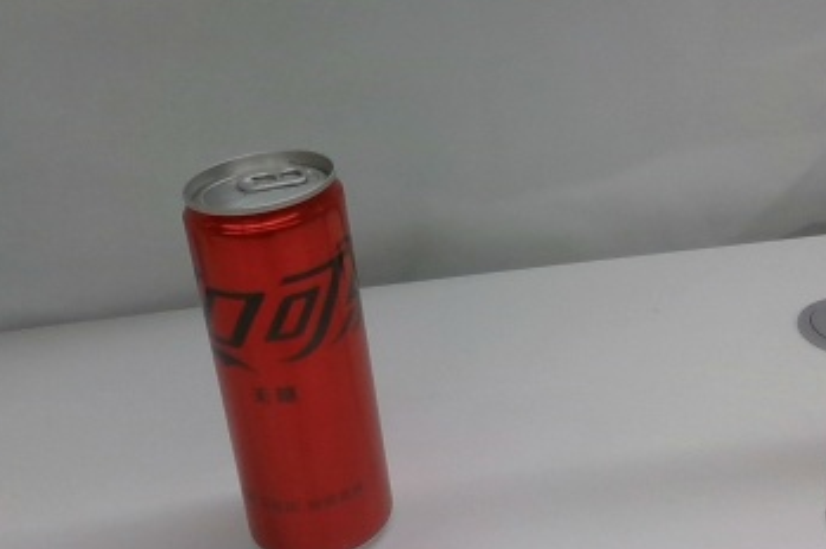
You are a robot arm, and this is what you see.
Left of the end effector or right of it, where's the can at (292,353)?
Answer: left
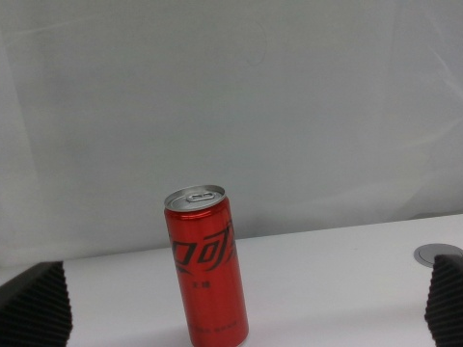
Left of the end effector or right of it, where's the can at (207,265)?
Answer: left
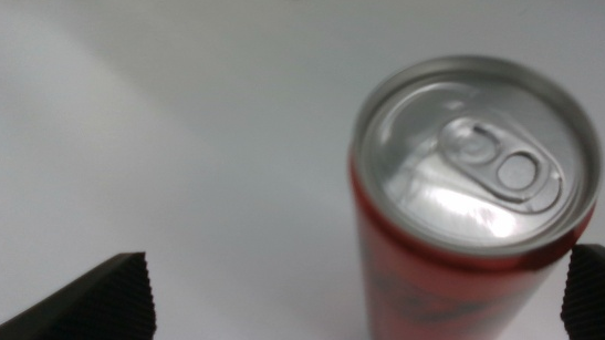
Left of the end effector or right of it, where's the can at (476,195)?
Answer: right
